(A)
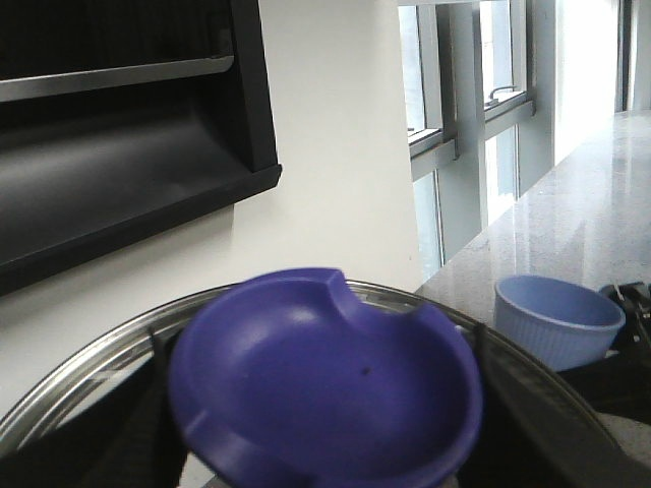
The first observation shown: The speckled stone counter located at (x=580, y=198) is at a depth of 48.5 inches.
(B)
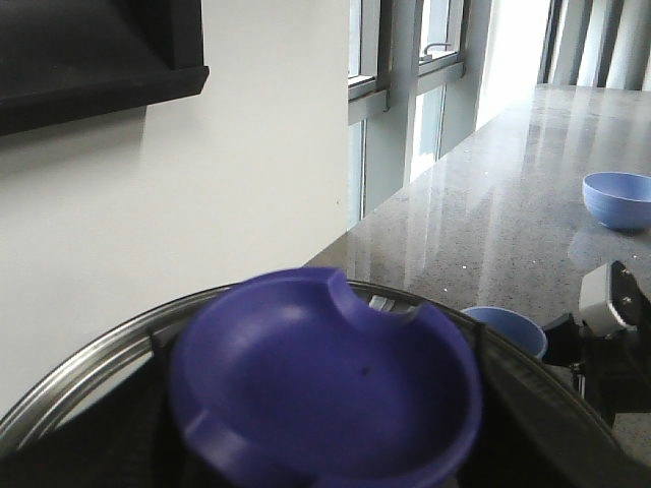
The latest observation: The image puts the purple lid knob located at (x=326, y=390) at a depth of 4.2 inches.
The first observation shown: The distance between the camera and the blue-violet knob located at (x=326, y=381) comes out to 4.2 inches.
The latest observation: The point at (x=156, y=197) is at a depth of 18.9 inches.
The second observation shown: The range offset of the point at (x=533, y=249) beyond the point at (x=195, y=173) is 11.9 inches.
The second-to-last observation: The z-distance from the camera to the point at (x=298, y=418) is 3.9 inches.
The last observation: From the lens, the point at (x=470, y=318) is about 7.4 inches away.
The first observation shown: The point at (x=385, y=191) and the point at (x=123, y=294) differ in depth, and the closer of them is the point at (x=123, y=294).
